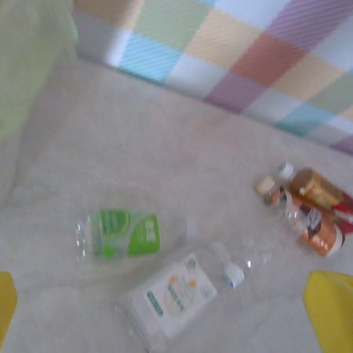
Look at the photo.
What depth would a depth sensor at the camera report for the green bottle at pixel column 118, row 234?
[a] 18 centimetres
[b] 61 centimetres
[c] 33 centimetres
[d] 113 centimetres
-> [c]
Need depth of the white-labelled bottle at pixel column 172, row 295 from the camera.
[a] 49 centimetres
[b] 24 centimetres
[c] 34 centimetres
-> [c]
I need to know which is nearer the camera, pixel column 270, row 116 or pixel column 207, row 51.
[a] pixel column 270, row 116
[b] pixel column 207, row 51
-> [b]
Is pixel column 342, row 33 at less than 90 centimetres from the camera?
[a] Yes
[b] No
-> [a]
